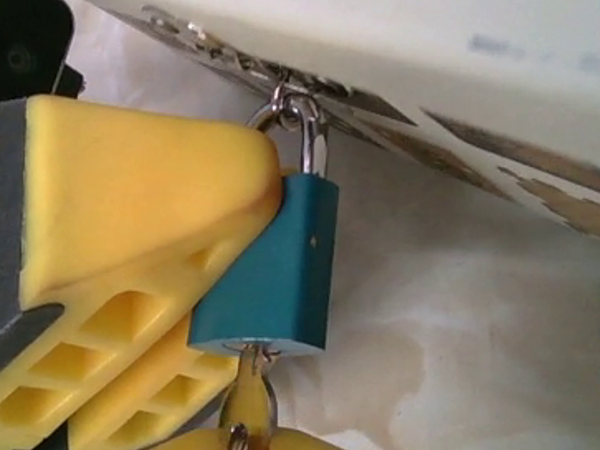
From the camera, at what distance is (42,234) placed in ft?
0.273

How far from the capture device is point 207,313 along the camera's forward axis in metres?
0.099

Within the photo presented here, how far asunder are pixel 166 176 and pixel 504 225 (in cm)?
7.5

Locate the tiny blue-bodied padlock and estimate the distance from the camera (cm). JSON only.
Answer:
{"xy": [280, 262], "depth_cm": 9.2}

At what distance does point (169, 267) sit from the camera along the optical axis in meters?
0.089

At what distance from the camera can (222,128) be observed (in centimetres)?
9.6

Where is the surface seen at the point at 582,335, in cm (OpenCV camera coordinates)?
(4.9, 1.9, 11.8)

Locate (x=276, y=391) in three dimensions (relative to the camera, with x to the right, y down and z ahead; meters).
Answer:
(-0.006, 0.042, 0.165)

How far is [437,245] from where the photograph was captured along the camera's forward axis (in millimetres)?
145

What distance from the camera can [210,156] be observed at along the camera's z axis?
9.3 centimetres

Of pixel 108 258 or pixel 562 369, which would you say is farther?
pixel 562 369

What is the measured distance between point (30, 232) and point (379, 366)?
3.43 inches

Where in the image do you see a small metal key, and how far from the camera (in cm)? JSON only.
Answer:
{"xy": [253, 391], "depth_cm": 9.8}

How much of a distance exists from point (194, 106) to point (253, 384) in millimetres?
167

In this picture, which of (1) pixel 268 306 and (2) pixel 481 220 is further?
(2) pixel 481 220

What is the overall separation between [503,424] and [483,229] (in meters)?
0.039

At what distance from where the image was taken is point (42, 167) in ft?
0.286

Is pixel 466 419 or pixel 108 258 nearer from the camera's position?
pixel 108 258

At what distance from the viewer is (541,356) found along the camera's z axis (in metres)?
0.121
